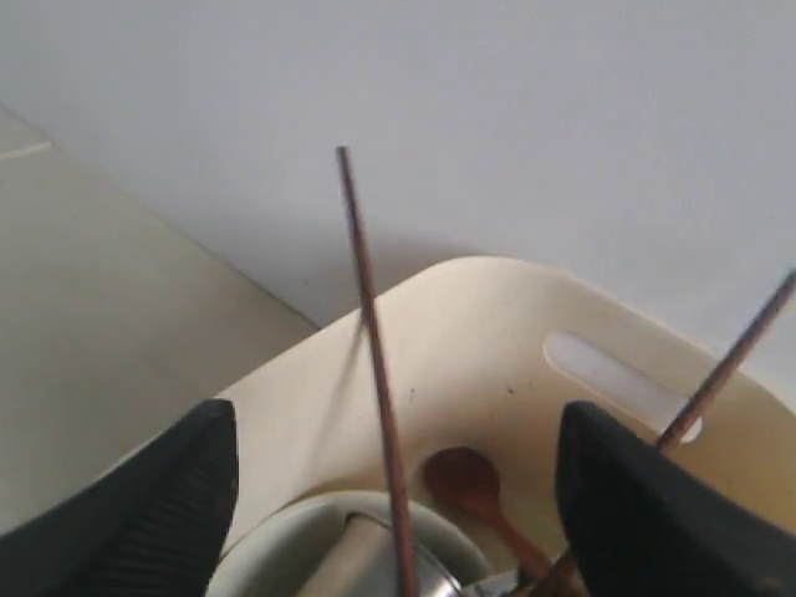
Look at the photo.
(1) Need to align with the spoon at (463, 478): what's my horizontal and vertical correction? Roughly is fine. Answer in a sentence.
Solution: Move 4 cm to the right and 16 cm down to align with the spoon at (463, 478).
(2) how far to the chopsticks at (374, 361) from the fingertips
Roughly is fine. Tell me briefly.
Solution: Close to 16 cm.
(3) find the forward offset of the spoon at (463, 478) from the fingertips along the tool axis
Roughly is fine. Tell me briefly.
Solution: 19 cm.
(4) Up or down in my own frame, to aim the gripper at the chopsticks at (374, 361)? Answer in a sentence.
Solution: To aim directly at the chopsticks at (374, 361), the end effector must shift, in its own frame, down.
